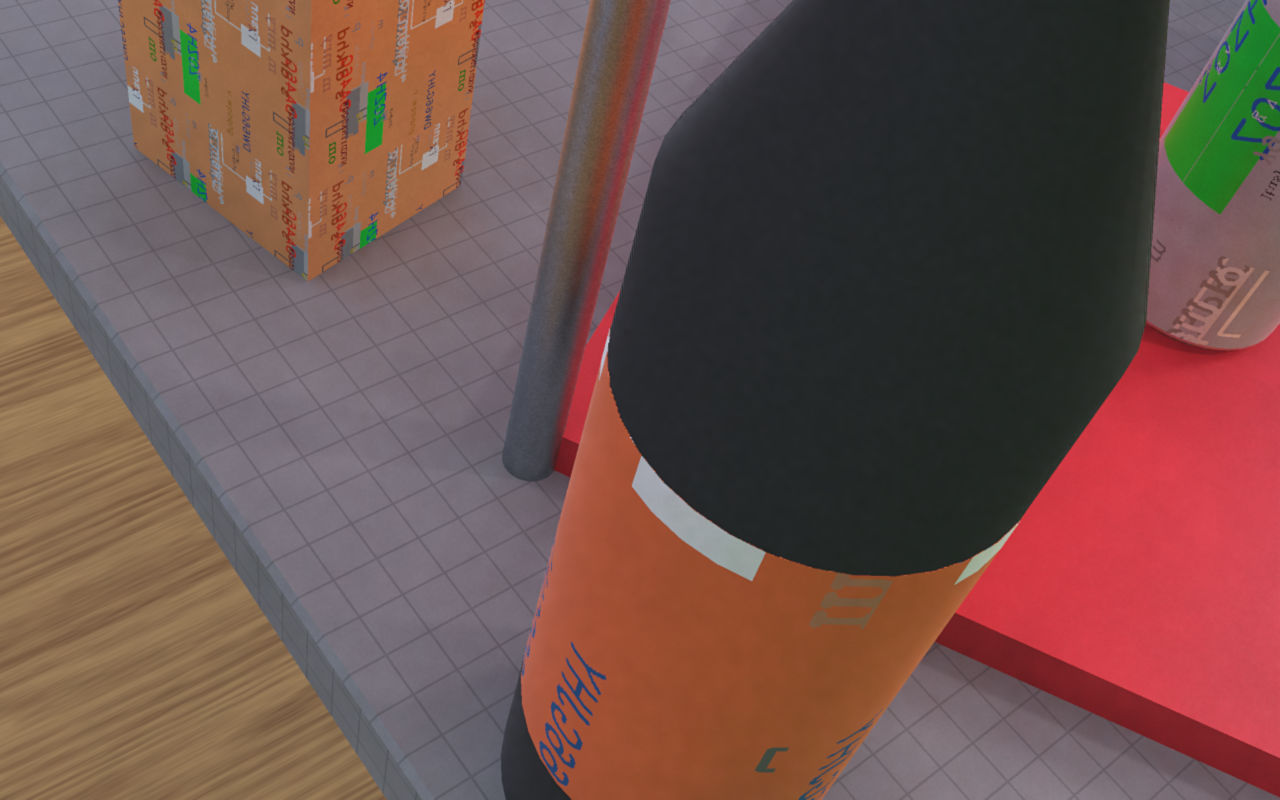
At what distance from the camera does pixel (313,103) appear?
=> Approximately 37 cm.
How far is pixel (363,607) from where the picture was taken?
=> Its depth is about 35 cm.
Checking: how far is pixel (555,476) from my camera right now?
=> Roughly 39 cm from the viewpoint.
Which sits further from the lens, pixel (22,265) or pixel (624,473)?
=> The farther one is pixel (22,265).
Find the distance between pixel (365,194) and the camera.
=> About 42 cm.
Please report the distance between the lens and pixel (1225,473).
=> I'd estimate 42 cm.
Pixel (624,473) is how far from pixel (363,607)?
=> Close to 16 cm.
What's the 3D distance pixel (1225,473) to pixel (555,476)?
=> About 21 cm apart.
